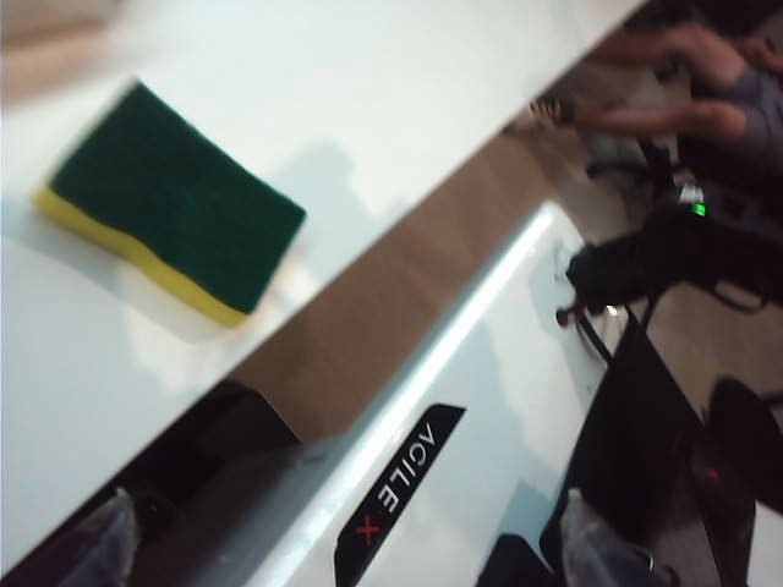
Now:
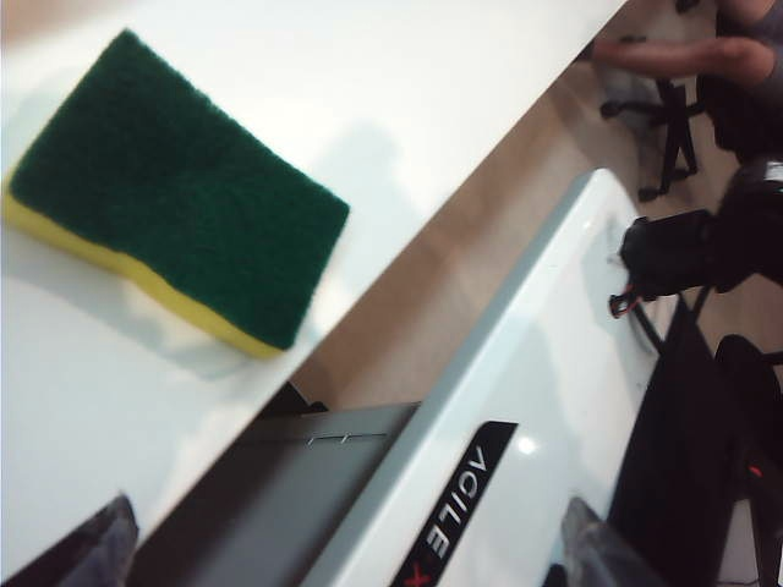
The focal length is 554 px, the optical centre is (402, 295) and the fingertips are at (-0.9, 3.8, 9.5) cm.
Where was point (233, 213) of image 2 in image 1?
[212, 212]
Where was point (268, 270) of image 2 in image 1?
[237, 253]
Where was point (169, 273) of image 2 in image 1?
[160, 249]
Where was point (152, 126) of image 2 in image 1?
[155, 148]
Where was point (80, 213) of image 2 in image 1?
[97, 202]
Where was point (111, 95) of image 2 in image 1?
[127, 126]
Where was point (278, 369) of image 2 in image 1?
[246, 338]
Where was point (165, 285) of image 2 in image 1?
[156, 259]
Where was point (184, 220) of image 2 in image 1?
[175, 215]
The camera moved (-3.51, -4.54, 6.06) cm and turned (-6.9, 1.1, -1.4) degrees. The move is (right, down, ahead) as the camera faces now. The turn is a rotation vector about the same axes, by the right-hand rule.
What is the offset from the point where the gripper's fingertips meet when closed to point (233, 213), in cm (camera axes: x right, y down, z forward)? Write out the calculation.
Match in image 1: (212, 212)
Lens distortion: small
Without the rotation = (212, 212) rotated by (6.9, -1.1, 1.4) degrees = (198, 136)
Shift in y = 136 − 213 = -77 px
Pixels from centre = 136 − 295 = -159 px
Depth = (focal length × move down − pixels from centre × move ahead) / shift = (554 × (-4.54) − (-159) × 6.06) / (-77) = (-2515.16 − (-963.54)) / (-77) = -1551.62 / (-77) = 20.2 cm
Right of the camera = (x − centre x) × depth / focal length = (233 − 402) × 20.2 / 554 = -6.2 cm
Down from the camera = (y − centre y) × depth / focal length = (213 − 295) × 20.2 / 554 = -3.0 cm
Offset = (right, down, depth) − fingertips = (-6.2, -3.0, 20.2) − (-0.9, 3.8, 9.5) = (-5.3, -6.8, 10.7) cm
Would closing now pinch that exact spot? no
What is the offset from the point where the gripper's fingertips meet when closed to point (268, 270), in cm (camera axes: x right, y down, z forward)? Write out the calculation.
Match in image 1: (237, 253)
Lens distortion: small
Without the rotation = (237, 253) rotated by (6.9, -1.1, 1.4) degrees = (224, 180)
Shift in y = 180 − 270 = -90 px
Pixels from centre = 180 − 295 = -115 px
Depth = (focal length × move down − pixels from centre × move ahead) / shift = (554 × (-4.54) − (-115) × 6.06) / (-90) = (-2515.16 − (-696.9)) / (-90) = -1818.26 / (-90) = 20.2 cm
Right of the camera = (x − centre x) × depth / focal length = (268 − 402) × 20.2 / 554 = -4.9 cm
Down from the camera = (y − centre y) × depth / focal length = (270 − 295) × 20.2 / 554 = -0.9 cm
Offset = (right, down, depth) − fingertips = (-4.9, -0.9, 20.2) − (-0.9, 3.8, 9.5) = (-4.0, -4.7, 10.7) cm
Would closing now pinch that exact spot? no
